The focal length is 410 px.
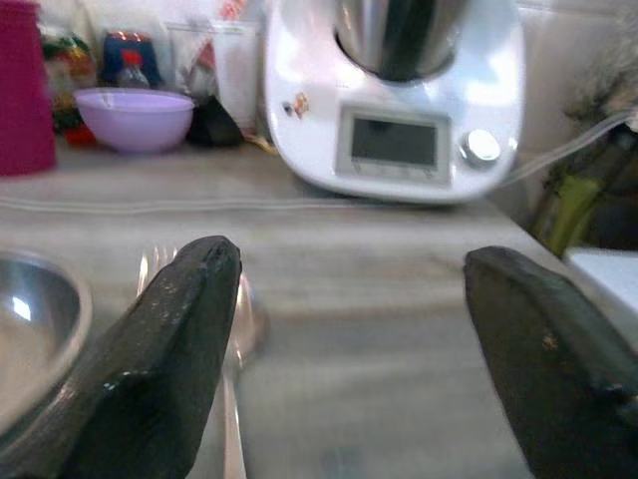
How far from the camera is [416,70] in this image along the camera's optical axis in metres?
0.445

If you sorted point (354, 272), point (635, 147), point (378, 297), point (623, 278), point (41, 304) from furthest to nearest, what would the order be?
point (635, 147) > point (623, 278) > point (354, 272) > point (378, 297) > point (41, 304)

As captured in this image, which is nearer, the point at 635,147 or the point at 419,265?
the point at 419,265

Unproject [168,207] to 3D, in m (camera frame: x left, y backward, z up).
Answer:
(0.140, -0.375, 0.025)

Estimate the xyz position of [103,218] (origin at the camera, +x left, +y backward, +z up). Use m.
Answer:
(0.183, -0.340, 0.014)

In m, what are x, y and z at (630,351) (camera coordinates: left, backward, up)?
(-0.047, -0.060, -0.018)

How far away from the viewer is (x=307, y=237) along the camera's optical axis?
35.0cm

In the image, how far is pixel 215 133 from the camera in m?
0.571

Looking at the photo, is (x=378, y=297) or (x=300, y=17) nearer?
(x=378, y=297)

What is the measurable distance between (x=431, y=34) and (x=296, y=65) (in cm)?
14.8

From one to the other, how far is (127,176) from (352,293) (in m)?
0.303

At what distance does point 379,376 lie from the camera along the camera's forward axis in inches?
8.19

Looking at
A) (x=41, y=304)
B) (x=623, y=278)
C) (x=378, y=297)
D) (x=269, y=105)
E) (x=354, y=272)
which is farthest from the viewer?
(x=269, y=105)

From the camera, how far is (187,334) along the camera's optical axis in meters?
0.065

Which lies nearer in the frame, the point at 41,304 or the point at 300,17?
the point at 41,304

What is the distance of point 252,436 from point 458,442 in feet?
0.295

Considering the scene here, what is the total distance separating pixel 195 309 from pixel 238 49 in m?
0.597

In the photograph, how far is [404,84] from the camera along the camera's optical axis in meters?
0.454

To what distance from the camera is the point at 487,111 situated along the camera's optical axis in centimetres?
44.6

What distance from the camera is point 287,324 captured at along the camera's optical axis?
0.781 ft

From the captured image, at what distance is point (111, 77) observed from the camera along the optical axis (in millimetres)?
573

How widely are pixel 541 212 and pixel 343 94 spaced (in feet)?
1.705

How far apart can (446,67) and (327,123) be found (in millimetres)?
157
